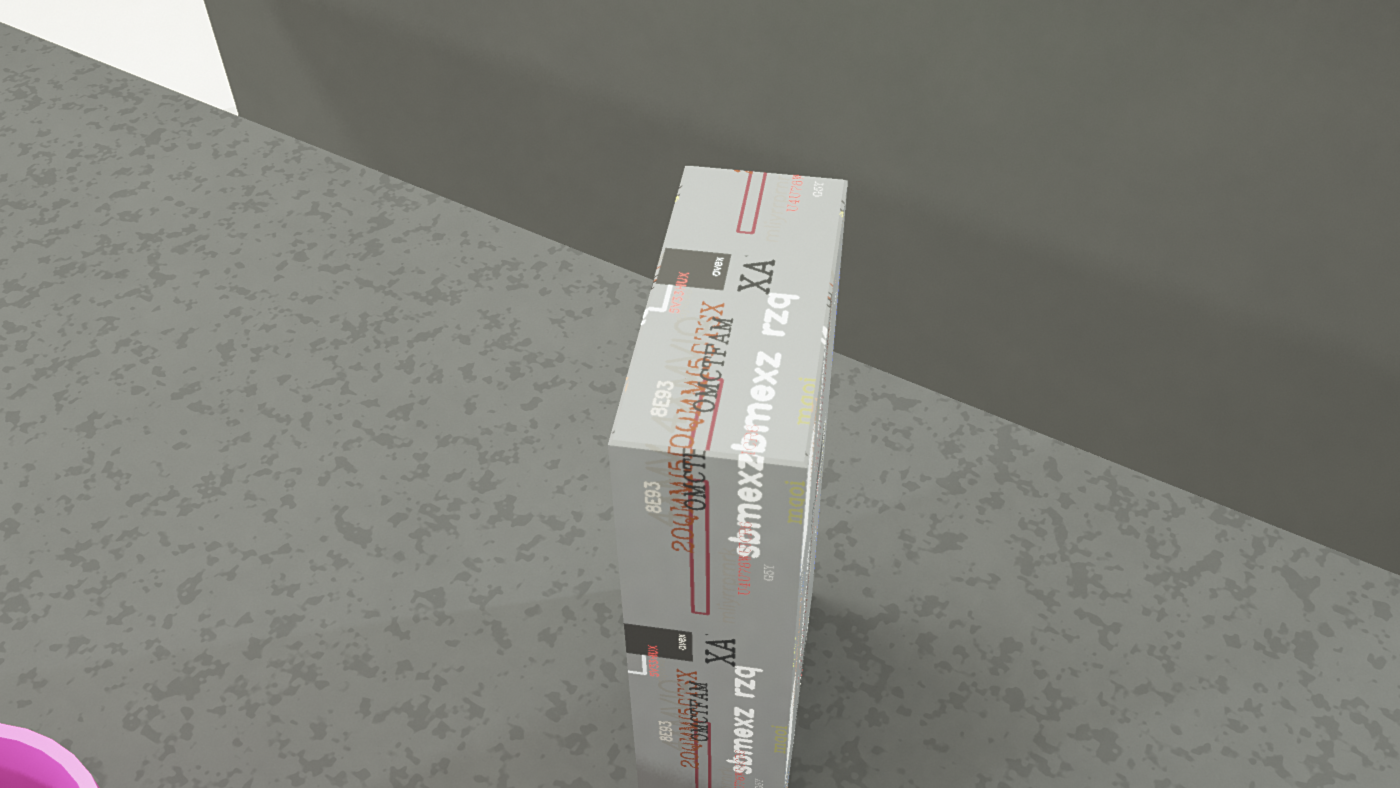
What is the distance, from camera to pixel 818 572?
44.4 centimetres

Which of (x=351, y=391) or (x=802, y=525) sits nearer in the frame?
(x=802, y=525)

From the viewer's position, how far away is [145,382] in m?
0.508

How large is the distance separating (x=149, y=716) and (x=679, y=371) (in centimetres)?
23.5

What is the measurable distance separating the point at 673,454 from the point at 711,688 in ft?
0.273

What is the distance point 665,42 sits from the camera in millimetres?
808

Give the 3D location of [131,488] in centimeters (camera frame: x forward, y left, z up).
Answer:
(47.2, 19.8, -3.3)

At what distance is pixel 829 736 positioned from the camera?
403 millimetres

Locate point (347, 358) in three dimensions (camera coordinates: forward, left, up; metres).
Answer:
(0.516, 0.134, 0.014)

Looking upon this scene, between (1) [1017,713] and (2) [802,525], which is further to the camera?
(1) [1017,713]

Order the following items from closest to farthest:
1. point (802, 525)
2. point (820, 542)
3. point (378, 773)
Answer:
1. point (802, 525)
2. point (378, 773)
3. point (820, 542)

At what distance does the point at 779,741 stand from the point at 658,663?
0.041 metres

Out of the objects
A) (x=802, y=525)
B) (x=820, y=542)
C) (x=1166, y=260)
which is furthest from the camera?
(x=1166, y=260)

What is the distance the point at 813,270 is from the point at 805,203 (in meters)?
0.023

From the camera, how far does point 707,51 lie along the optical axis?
0.796m

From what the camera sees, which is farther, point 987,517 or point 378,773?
point 987,517

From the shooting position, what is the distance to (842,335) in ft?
2.922

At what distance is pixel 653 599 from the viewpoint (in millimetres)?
297

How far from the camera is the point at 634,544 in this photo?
284 millimetres

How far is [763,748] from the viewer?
33.6 centimetres

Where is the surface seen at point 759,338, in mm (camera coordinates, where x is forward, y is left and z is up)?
(281, -12, 12)

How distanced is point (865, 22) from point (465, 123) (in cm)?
34.3

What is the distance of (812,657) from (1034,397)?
17.90 inches
